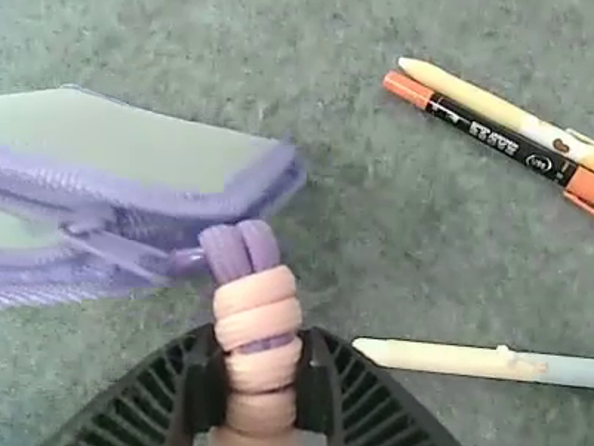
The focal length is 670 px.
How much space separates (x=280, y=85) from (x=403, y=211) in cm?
9.1

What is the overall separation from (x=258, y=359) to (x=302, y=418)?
1.4cm

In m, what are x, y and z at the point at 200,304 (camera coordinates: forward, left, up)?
(0.312, 0.045, -0.038)

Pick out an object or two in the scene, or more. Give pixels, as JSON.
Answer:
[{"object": "zipper cord", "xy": [254, 308]}, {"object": "pouch", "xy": [43, 150]}]

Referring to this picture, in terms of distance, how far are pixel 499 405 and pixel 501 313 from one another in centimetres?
4.0

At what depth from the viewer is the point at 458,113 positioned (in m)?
0.32

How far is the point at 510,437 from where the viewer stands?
11.01 inches

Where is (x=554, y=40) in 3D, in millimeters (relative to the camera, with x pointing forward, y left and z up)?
(331, -127, 90)

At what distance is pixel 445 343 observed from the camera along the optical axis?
29.4 centimetres

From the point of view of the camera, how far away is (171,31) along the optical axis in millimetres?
358

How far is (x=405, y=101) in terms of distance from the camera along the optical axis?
1.085 ft

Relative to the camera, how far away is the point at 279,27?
1.154 ft

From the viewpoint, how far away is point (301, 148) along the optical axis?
330 mm

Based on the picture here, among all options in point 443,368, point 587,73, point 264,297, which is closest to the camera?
point 264,297

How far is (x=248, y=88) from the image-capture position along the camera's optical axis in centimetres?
34.3

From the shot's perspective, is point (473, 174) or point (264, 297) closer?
point (264, 297)

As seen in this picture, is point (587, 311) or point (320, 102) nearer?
point (587, 311)

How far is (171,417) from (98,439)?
12 mm
